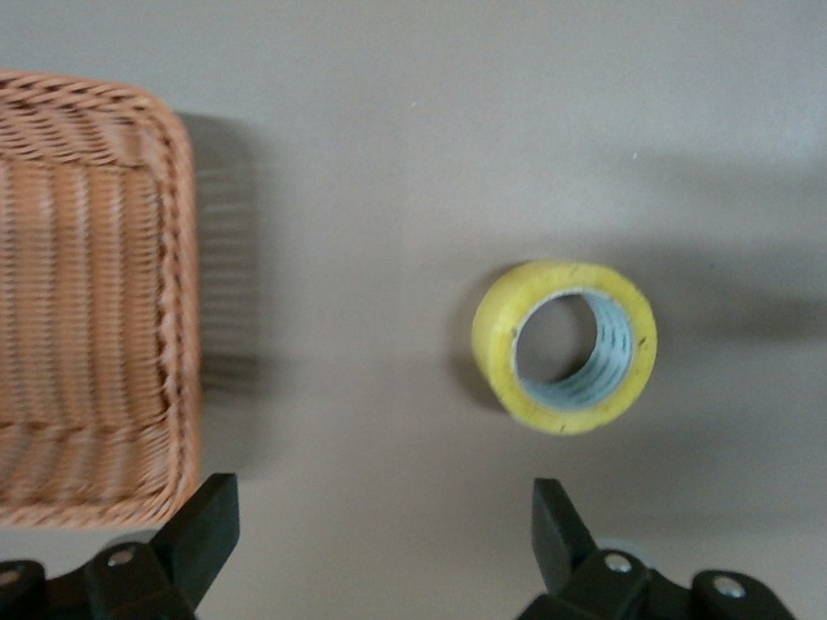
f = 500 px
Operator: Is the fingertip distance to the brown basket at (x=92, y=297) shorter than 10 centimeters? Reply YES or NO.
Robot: NO
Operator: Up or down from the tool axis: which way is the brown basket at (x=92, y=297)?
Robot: up
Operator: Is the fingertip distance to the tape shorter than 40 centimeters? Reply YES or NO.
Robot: YES
